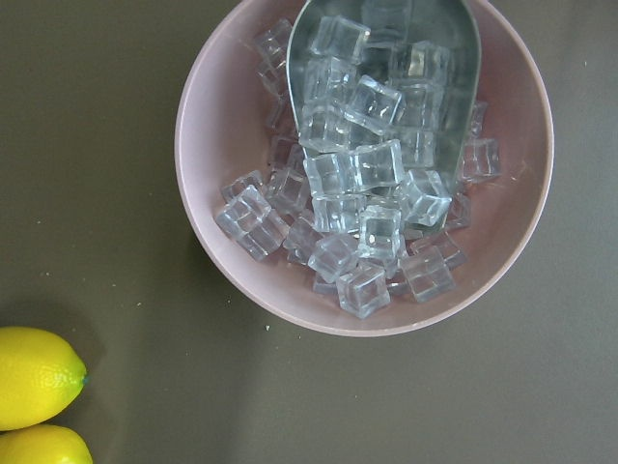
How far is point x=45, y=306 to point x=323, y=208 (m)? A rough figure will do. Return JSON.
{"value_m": 0.24}
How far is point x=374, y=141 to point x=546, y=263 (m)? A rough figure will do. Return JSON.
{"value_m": 0.18}
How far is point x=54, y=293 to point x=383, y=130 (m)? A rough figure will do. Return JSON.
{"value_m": 0.27}
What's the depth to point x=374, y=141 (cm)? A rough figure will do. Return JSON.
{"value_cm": 25}
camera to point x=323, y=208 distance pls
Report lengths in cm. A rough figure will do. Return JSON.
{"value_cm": 25}
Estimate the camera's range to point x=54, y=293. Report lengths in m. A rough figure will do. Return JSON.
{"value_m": 0.34}
